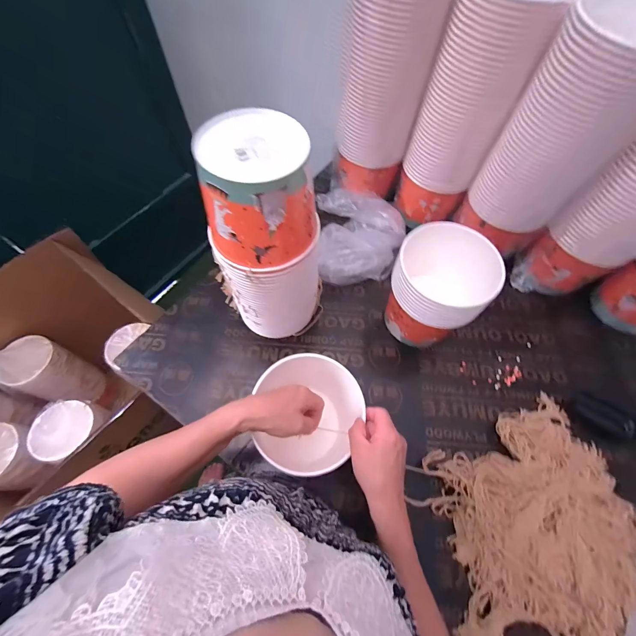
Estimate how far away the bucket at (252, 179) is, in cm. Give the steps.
Edges: (252, 107), (252, 269)
True size ~ 21.2 cm
Apparent size = 269 - 107 = 162 px
Focal length ~ 310 px
Depth = focal length * true size / apparent size = 310 * 21.2 / 162 = 40.6 cm
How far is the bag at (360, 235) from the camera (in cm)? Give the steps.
Edges: (346, 189), (346, 285)
True size ~ 21.9 cm
Apparent size = 285 - 189 = 96 px
Depth = focal length * true size / apparent size = 310 * 21.9 / 96 = 70.7 cm
